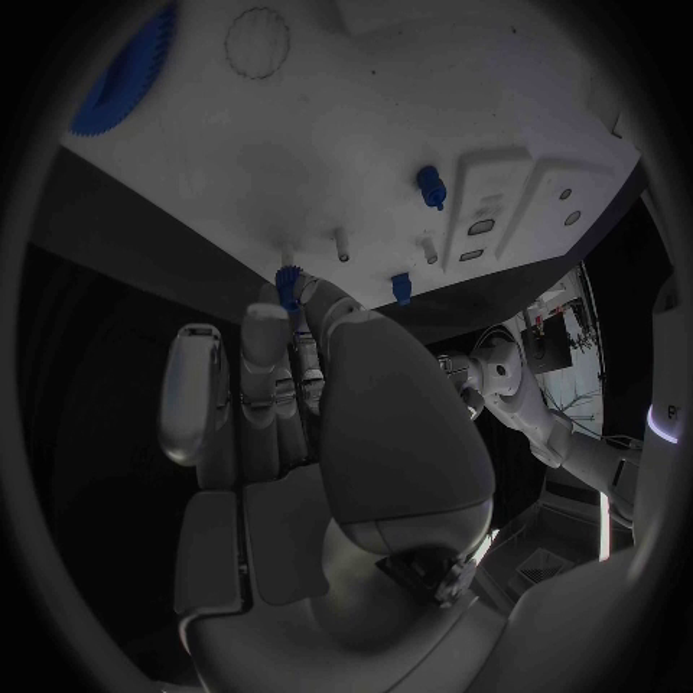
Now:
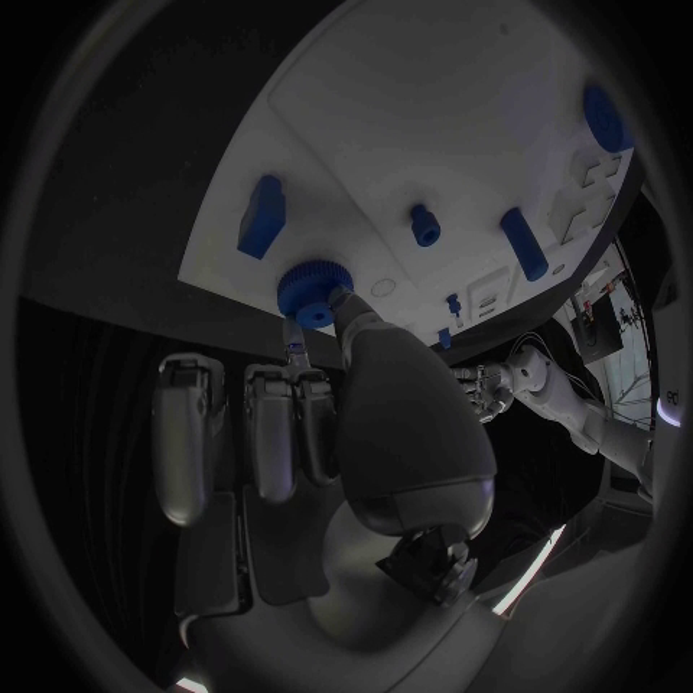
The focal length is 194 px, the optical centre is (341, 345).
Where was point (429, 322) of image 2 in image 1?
[379, 241]
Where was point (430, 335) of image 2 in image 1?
[379, 280]
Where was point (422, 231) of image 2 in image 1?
moved
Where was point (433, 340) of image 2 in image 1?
[382, 294]
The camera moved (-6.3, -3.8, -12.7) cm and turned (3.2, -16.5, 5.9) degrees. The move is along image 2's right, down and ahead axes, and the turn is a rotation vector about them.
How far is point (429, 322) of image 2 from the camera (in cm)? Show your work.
Match in image 1: (379, 241)
Lens distortion: too large to triangulate
Depth by eye ≈ 26.4 cm
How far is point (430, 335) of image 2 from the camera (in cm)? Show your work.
Match in image 1: (379, 280)
Lens distortion: too large to triangulate
Depth by eye ≈ 31.3 cm
